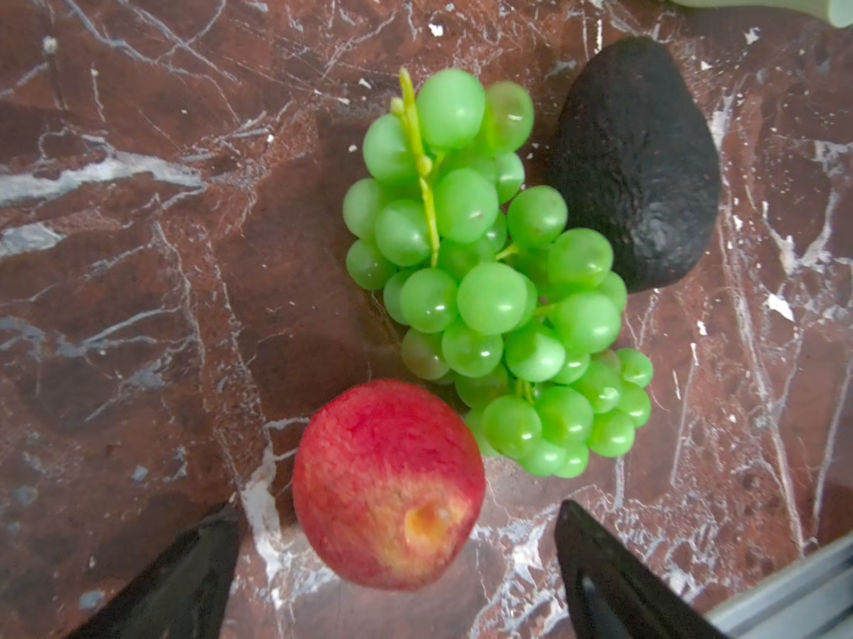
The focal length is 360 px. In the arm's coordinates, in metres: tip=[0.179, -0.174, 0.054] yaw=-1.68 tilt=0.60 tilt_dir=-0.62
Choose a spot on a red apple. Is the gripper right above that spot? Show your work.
Red apple: pixel (388, 464)
Where the gripper would land: (392, 525)
Offset right in the image ≈ -0.002 m
Offset up in the image ≈ 0.015 m
Image right, in the arm's axes = (cos(yaw), sin(yaw)) = (cos(-1.68), sin(-1.68)) = (-0.109, -0.994)
Image up, in the arm's axes = (-sin(yaw), cos(yaw)) = (0.994, -0.109)
Move = offset right × image right + offset up × image up = -0.002 × (-0.109, -0.994) + 0.015 × (0.994, -0.109) = (0.015, 0.000) m
Target = tip + move = (0.179, -0.174) + (0.015, 0.000) = (0.194, -0.174) m
Length of the move = √(0.015² + 0.000²) = 0.015 m
Lined up (within 0.02 m)? 0.015 < 0.02, so yes
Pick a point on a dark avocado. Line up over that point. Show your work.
Dark avocado: pixel (633, 171)
Where the gripper would land: (392, 525)
Offset right in the image ≈ 0.087 m
Offset up in the image ≈ 0.099 m
Image right, in the arm's axes = (cos(yaw), sin(yaw)) = (cos(-1.68), sin(-1.68)) = (-0.109, -0.994)
Image up, in the arm's axes = (-sin(yaw), cos(yaw)) = (0.994, -0.109)
Move = offset right × image right + offset up × image up = 0.087 × (-0.109, -0.994) + 0.099 × (0.994, -0.109) = (0.089, -0.097) m
Target = tip + move = (0.179, -0.174) + (0.089, -0.097) = (0.268, -0.271) m
Length of the move = √(0.089² + (-0.097)²) = 0.132 m
Lined up before the move (within 0.02 m)? 0.132 ≥ 0.02, so no
